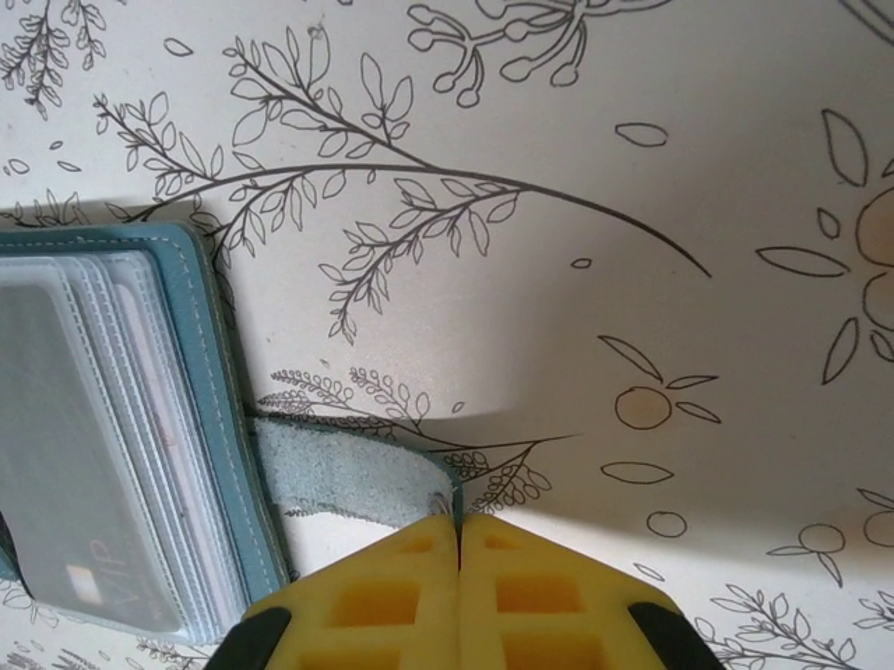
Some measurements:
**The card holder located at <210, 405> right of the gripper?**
No

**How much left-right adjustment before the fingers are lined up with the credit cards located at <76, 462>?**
3.2 inches to the left

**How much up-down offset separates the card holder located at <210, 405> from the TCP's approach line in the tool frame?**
0.5 inches up

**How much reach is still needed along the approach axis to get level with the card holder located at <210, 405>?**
0.9 inches

